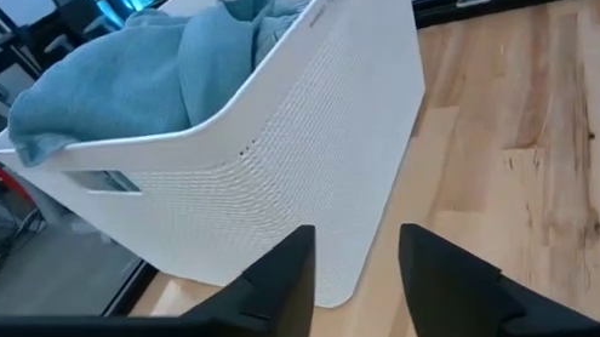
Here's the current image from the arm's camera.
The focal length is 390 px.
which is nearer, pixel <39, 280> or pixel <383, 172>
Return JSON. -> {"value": "pixel <383, 172>"}
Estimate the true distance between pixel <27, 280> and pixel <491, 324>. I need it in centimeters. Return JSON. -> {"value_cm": 271.6}
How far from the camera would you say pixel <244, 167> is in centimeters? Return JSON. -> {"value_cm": 22.7}
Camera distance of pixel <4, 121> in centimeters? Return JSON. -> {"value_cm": 105.8}
